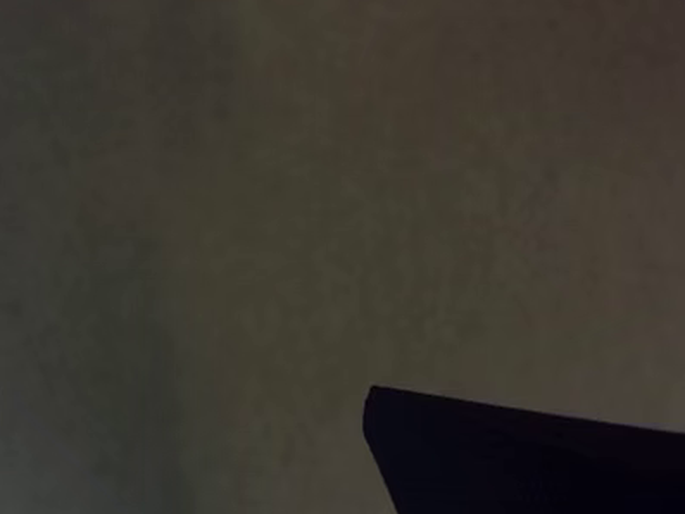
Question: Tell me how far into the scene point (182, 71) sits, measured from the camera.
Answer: approximately 22.9 centimetres

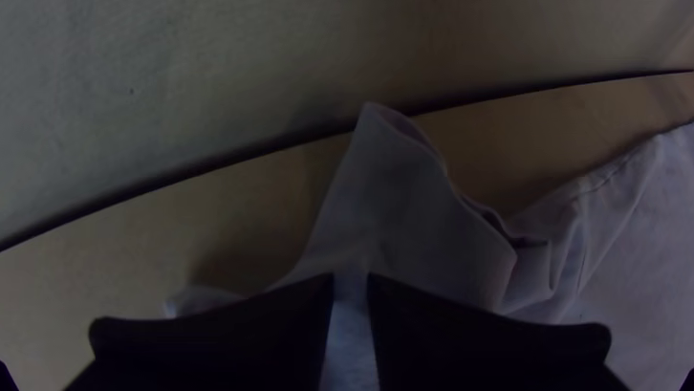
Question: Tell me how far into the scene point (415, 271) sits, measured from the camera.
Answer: approximately 12.9 centimetres

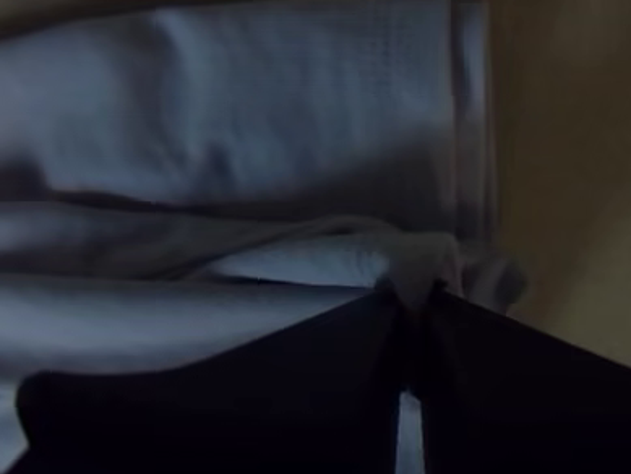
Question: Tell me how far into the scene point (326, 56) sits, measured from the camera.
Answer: approximately 10.4 centimetres

